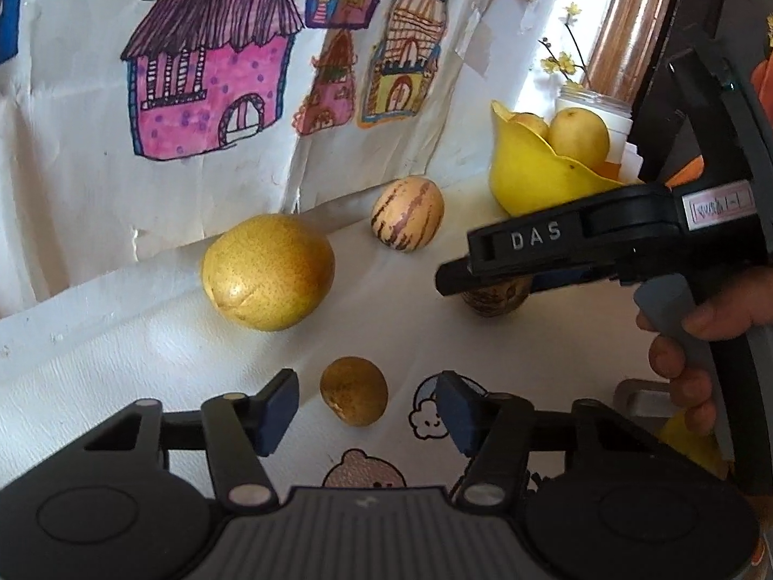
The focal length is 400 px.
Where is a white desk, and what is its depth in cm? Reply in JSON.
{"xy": [94, 382], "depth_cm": 13.3}
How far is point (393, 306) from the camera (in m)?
0.23
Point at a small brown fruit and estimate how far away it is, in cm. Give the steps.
Pixel: (354, 390)
Opposite edges: (332, 362), (379, 418)
Span in pixels = √((379 - 332)² + (418 - 362)²) = 73 px
Physical span ≈ 3.0 cm
Distance from the camera = focal length · physical span / span in pixels = 400 · 3.0 / 73 = 16.4 cm
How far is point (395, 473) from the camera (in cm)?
14.7
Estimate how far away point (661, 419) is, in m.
0.21
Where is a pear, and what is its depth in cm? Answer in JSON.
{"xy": [268, 272], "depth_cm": 16.1}
